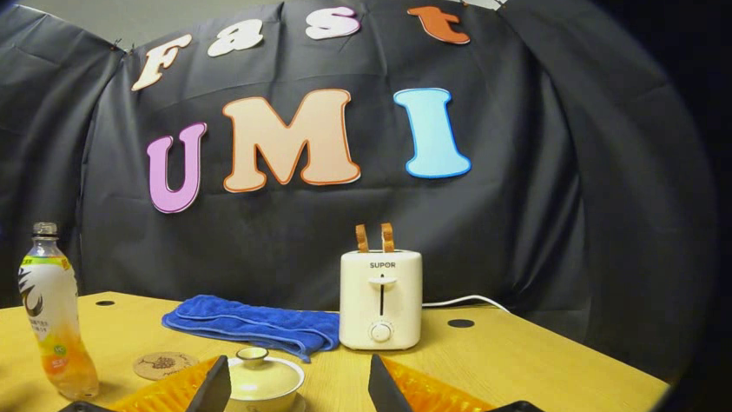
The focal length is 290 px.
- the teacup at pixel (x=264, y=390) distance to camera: 16.5 centimeters
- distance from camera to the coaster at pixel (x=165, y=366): 24.3 centimeters
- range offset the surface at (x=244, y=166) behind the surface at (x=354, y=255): 34.1 centimeters
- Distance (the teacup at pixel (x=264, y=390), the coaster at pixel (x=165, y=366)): 21.7 centimeters
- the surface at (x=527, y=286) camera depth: 67.1 centimeters
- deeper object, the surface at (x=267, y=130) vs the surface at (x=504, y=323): the surface at (x=267, y=130)
